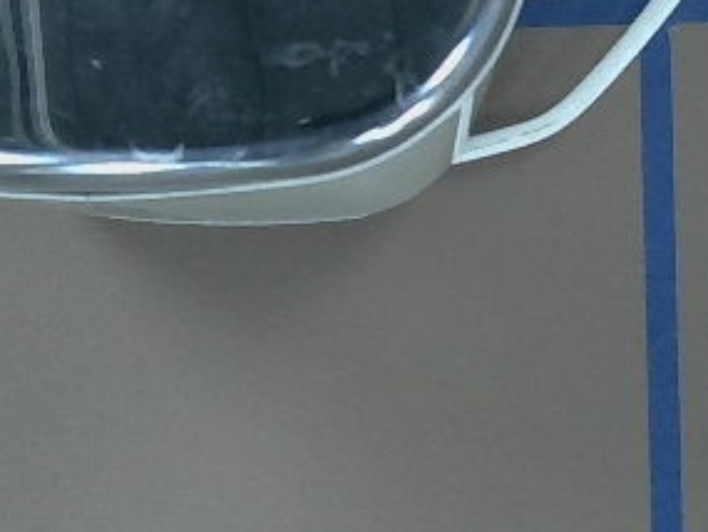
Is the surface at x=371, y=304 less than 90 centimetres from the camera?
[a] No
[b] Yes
b
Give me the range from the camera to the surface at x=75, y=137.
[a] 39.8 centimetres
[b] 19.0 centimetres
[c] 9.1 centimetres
b
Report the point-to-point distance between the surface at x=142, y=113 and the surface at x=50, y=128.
1.5 centimetres
